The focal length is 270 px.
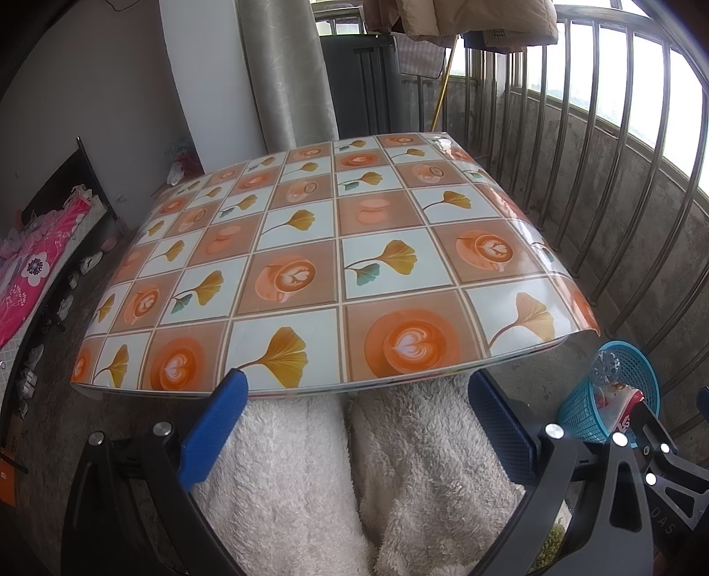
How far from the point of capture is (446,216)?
0.29 meters

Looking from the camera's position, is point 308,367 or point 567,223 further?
point 567,223

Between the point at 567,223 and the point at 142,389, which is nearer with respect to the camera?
the point at 142,389

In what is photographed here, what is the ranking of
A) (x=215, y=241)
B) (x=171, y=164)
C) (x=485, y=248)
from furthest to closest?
(x=171, y=164), (x=215, y=241), (x=485, y=248)

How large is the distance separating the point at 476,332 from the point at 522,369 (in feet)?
1.88

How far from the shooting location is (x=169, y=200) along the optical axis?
48.9 centimetres

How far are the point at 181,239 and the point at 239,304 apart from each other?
8.58 inches

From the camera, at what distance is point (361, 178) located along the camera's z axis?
38.9cm

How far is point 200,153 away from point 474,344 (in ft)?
3.71

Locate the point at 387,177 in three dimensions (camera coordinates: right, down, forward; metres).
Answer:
(0.049, -0.181, 0.379)

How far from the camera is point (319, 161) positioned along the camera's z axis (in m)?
0.47

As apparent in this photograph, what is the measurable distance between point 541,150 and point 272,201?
1.15m

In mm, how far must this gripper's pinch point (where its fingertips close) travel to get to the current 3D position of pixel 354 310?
90

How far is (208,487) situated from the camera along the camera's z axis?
143 millimetres

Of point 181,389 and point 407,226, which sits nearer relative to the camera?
point 181,389

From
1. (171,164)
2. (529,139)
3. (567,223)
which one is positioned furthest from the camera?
(171,164)

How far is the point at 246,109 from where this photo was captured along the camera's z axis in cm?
73.1

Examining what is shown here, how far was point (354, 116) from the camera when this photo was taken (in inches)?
33.53

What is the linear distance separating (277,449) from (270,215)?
11.51 inches

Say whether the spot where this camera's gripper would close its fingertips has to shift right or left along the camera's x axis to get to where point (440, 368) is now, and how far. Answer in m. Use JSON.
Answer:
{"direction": "right", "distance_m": 0.058}

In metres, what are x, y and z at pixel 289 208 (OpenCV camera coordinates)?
(-0.090, -0.124, 0.352)

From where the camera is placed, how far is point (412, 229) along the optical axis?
28.1cm

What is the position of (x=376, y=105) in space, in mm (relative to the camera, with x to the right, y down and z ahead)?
(79, -717, 824)

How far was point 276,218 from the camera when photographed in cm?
33.9

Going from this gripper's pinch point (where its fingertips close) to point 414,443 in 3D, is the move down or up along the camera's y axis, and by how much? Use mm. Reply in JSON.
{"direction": "down", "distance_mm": 83}

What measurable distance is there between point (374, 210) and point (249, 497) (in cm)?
31.9

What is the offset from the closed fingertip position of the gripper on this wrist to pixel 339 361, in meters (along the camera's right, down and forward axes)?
(-0.011, 0.009, 0.057)
